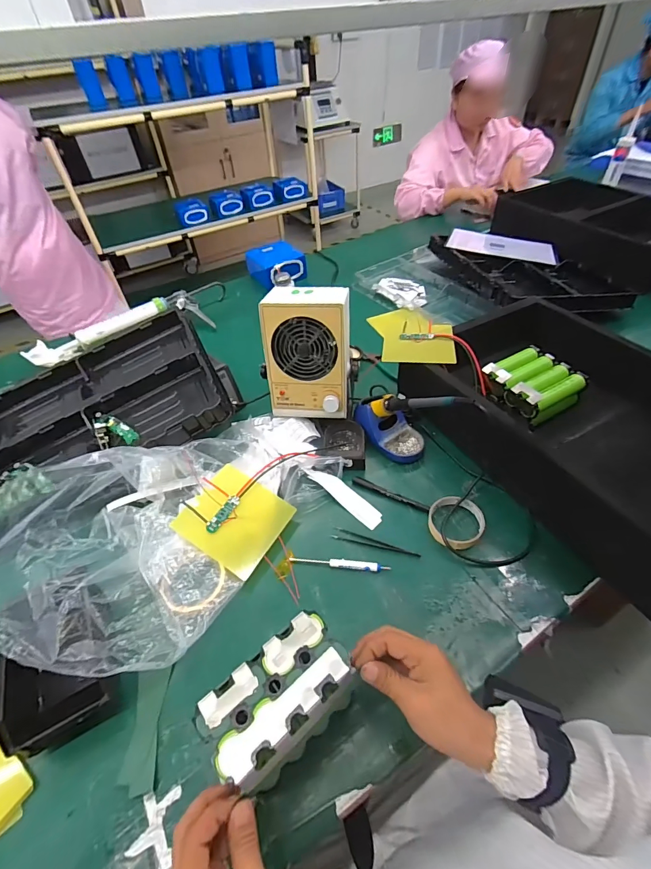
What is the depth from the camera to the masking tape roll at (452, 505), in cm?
59.7
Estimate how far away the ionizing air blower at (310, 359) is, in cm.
69.9
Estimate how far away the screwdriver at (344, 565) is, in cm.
56.9
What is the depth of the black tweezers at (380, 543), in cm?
58.8
